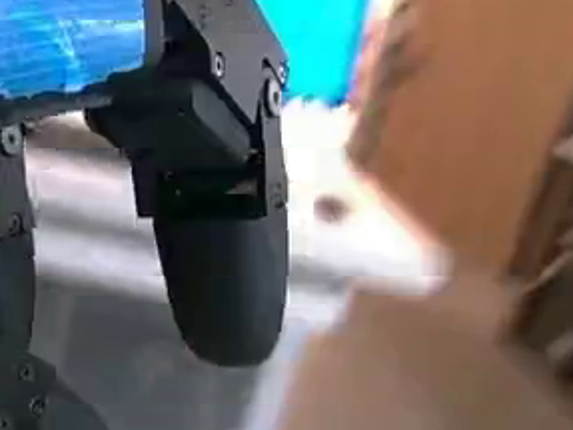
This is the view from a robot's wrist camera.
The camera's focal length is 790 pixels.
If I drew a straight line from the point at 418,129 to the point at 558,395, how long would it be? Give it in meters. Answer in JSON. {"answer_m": 1.519}
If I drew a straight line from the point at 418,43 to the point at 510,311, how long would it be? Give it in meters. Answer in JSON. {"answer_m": 1.370}
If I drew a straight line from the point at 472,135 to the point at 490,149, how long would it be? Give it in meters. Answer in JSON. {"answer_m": 0.117}
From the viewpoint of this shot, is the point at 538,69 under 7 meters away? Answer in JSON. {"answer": true}
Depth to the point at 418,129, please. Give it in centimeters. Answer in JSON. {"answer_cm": 391.8}
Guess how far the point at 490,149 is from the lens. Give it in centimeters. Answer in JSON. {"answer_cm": 356.9}
